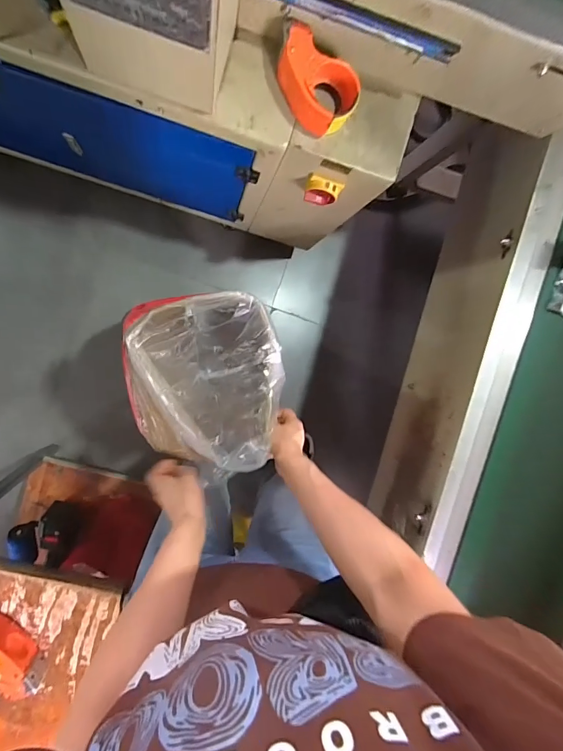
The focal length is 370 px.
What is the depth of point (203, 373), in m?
0.492
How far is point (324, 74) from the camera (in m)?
0.559
